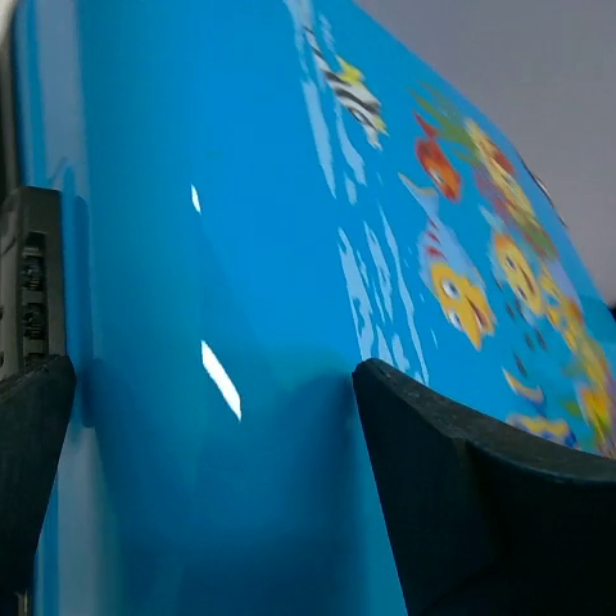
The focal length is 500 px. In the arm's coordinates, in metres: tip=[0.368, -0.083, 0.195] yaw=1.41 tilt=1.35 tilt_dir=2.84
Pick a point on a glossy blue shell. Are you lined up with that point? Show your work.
Glossy blue shell: pixel (209, 257)
Going straight down, the gripper lands at: (217, 369)
Offset right in the picture: about -0.015 m
Offset up in the picture: about 0.024 m
Picture right, in the arm's axes = (cos(yaw), sin(yaw)) = (cos(1.41), sin(1.41)) = (0.160, 0.987)
Picture up, in the arm's axes = (-sin(yaw), cos(yaw)) = (-0.987, 0.160)
Move = offset right * picture right + offset up * picture up = -0.015 * (0.160, 0.987) + 0.024 * (-0.987, 0.160) = (-0.026, -0.011) m
Target = tip + move = (0.368, -0.083) + (-0.026, -0.011) = (0.342, -0.094) m
Length of the move = sqrt((-0.026)^2 + (-0.011)^2) = 0.028 m
Lined up (within 0.02 m)? 0.028 >= 0.02, so no
